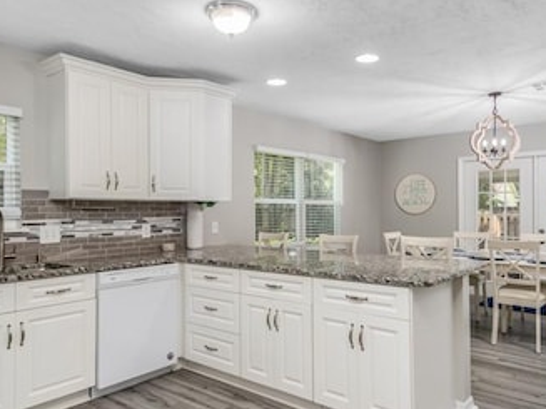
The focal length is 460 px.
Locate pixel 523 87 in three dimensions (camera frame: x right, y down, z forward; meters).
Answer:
(2.27, -1.05, 3.97)

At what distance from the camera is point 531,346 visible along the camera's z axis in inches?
153

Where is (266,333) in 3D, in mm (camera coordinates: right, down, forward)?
(-34, 836, 2967)

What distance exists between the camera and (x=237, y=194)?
4884mm

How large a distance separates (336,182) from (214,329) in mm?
3444

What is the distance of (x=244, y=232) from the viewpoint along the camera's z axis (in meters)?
4.96

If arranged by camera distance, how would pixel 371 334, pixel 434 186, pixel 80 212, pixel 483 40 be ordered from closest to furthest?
pixel 371 334 < pixel 483 40 < pixel 80 212 < pixel 434 186

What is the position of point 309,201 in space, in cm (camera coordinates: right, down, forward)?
(49, -4, 586)

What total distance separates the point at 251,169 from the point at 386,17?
2639 millimetres

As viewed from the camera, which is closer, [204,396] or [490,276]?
[204,396]

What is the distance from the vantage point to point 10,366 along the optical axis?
266cm

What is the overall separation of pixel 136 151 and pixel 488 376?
10.3 ft

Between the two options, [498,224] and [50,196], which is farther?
[498,224]

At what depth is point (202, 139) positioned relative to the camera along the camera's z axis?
384 cm

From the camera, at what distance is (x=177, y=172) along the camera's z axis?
3.78 meters

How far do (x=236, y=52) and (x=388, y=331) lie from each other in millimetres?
2166

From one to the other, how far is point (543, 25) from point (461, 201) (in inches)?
149

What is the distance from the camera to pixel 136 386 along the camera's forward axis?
3.24 metres

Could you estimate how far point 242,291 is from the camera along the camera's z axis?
10.2 feet

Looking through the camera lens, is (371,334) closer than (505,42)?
Yes

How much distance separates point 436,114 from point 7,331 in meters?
4.50

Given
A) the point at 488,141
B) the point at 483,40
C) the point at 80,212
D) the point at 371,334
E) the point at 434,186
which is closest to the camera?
the point at 371,334

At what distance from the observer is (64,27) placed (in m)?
2.87
